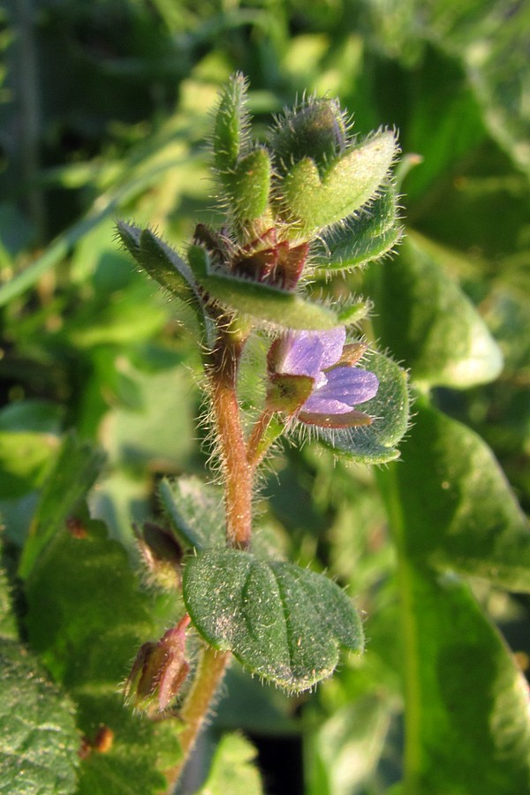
Input: I'd like to know the distance between the purple flower located at (322,377) and the hairy stem located at (231,442).
Output: 7 mm.
Input: Report the depth value at the broad green leaf located at (99,652).
Options: 85 mm | 39 mm | 57 mm
Output: 85 mm
Input: From this vantage point, how far off is pixel (472,614)?
Options: 34 mm | 60 mm | 182 mm | 104 mm
Output: 104 mm
Input: Give the depth of the flower bud located at (159,670) relative to the camera.
Options: 248 mm | 75 mm | 452 mm | 136 mm
Output: 75 mm
Input: How far is the hairy stem located at (231,442) from where the picture was taken?
Options: 38 mm | 74 mm
Output: 74 mm
Input: For this image, is the camera closer to pixel (447,581) or not, when compared with the purple flower?
Options: No | Yes
Output: No
Input: Looking at this photo, what's the depth of the veronica plant specimen?
Options: 71 mm | 99 mm
Output: 71 mm
